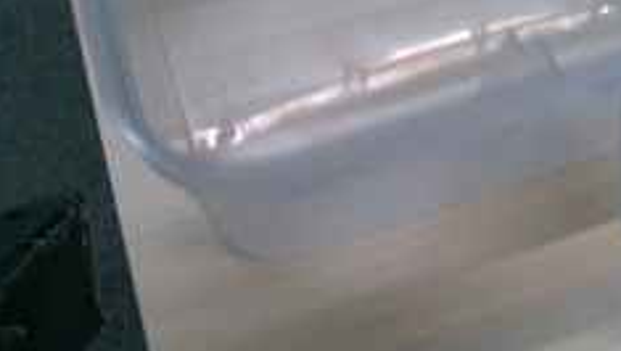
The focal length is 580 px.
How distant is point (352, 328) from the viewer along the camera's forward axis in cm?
21.0

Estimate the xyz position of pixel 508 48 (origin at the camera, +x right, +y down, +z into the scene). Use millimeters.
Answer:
(87, -56, 250)

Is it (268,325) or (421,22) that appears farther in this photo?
(421,22)

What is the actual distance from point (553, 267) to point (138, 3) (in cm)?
20.9

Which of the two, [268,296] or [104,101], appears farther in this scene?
[104,101]

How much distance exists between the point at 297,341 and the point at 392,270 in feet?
0.146

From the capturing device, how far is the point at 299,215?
225mm

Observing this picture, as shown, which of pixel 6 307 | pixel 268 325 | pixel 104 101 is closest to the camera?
pixel 6 307

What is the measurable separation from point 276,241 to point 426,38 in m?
0.112

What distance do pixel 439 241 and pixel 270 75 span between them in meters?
0.099

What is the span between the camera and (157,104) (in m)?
0.243

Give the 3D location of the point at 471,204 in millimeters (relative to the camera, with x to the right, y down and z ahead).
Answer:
(64, 12, 226)

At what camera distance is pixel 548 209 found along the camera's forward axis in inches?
8.85

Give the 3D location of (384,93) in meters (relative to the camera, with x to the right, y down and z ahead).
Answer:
(0.032, -0.035, 0.243)

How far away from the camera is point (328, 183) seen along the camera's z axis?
0.230 m

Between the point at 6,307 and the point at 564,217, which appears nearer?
the point at 6,307

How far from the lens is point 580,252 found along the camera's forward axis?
21.9 cm

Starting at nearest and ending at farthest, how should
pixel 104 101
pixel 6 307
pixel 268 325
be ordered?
pixel 6 307 → pixel 268 325 → pixel 104 101

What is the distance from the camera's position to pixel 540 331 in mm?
209

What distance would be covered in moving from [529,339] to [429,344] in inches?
1.46

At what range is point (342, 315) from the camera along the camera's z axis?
0.212m

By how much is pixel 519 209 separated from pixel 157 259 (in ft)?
0.468

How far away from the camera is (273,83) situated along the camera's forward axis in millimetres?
246
